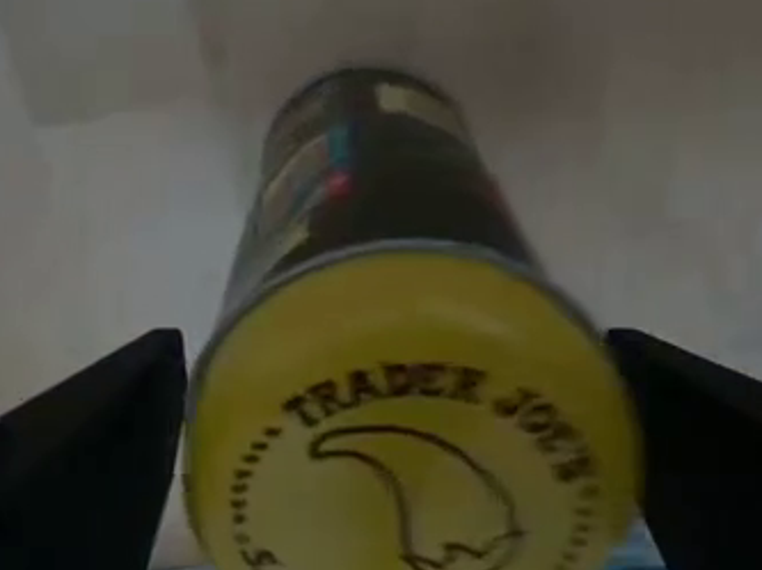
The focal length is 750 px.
Operator: State the distance between the gripper fingertips and the yellow-capped dark-labelled jar near (397,390).
[A] 0.04 metres
[B] 0.07 metres
Robot: [A] 0.04 metres
